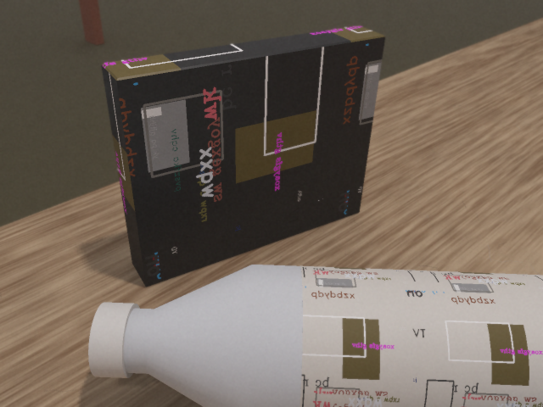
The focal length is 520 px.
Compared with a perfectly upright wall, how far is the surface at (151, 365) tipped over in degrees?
8°

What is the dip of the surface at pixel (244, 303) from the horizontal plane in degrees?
28°

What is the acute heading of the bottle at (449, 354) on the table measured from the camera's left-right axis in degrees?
1°

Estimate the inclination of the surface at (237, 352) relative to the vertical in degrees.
40°

